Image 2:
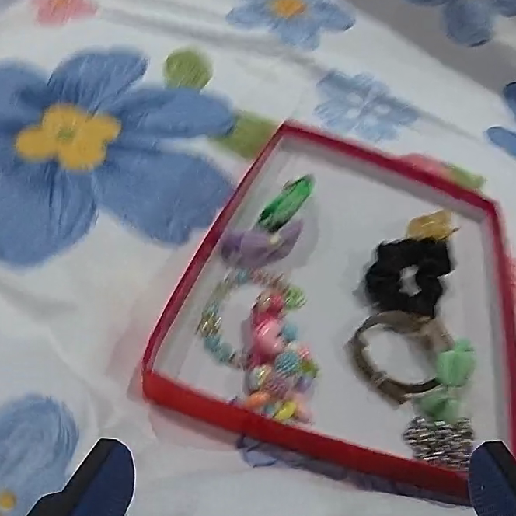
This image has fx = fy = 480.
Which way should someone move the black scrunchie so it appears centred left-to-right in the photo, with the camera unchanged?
Left
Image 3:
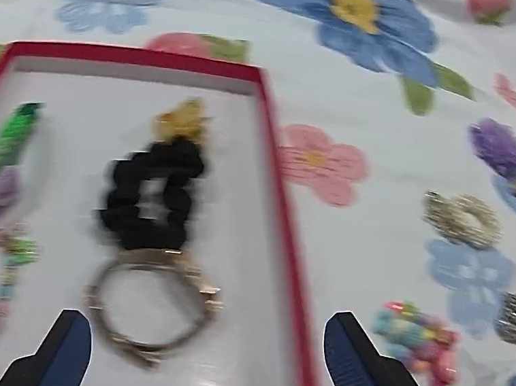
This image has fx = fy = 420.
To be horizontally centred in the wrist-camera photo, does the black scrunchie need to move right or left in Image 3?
Right
